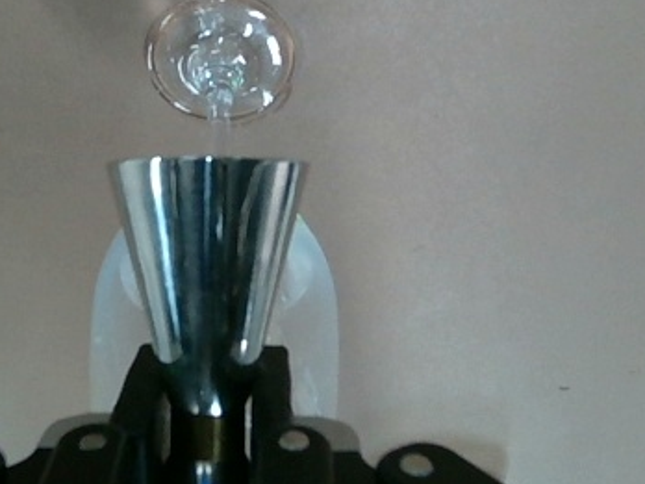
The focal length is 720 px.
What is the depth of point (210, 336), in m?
0.130
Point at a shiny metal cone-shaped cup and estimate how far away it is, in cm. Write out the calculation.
Location: (206, 219)
Opposite edges: (207, 158), (207, 414)
Apparent span = 414 - 158 = 256 px
True span ~ 4.8 cm
Depth = focal length * true span / apparent span = 720 * 4.8 / 256 = 13.5 cm
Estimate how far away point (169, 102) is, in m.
0.353
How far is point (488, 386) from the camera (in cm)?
53.0
